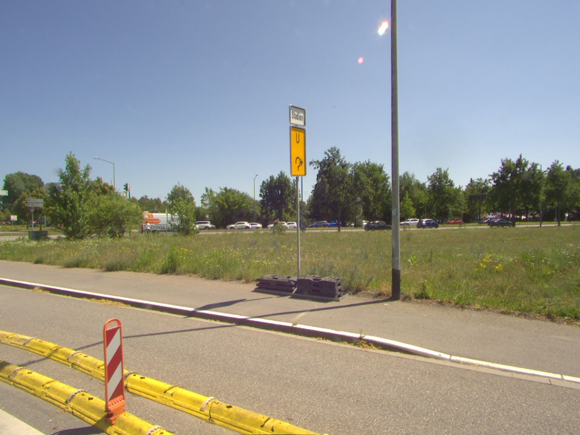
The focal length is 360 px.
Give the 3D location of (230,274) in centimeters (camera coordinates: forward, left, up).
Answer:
(878, 148, -138)

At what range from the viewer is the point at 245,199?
68.3 metres

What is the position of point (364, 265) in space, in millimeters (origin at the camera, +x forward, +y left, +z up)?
(10904, -2261, -1394)

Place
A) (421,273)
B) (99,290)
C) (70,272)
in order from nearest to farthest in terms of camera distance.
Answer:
(99,290)
(421,273)
(70,272)

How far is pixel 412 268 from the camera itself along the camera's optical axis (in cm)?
999

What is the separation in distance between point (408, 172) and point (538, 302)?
7770 cm

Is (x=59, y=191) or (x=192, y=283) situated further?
(x=59, y=191)

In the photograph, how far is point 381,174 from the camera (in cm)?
7614

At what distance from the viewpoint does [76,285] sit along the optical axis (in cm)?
823

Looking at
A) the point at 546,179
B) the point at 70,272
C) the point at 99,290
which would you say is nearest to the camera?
the point at 99,290

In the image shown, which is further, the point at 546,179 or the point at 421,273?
the point at 546,179

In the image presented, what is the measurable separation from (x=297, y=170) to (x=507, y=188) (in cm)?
5793

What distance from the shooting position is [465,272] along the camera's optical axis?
8586 millimetres

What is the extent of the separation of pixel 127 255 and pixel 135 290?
3.58m

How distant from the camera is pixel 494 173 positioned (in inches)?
2244

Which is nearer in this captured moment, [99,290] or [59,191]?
[99,290]

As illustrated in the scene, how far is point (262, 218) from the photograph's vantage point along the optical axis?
7598 cm

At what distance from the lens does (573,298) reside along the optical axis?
631 centimetres

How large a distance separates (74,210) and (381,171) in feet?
207

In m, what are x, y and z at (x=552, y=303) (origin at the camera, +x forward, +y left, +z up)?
(5.73, -4.11, -1.30)

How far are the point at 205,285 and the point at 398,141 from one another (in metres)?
5.00

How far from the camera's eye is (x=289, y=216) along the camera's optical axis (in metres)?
77.0

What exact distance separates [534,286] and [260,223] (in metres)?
68.9
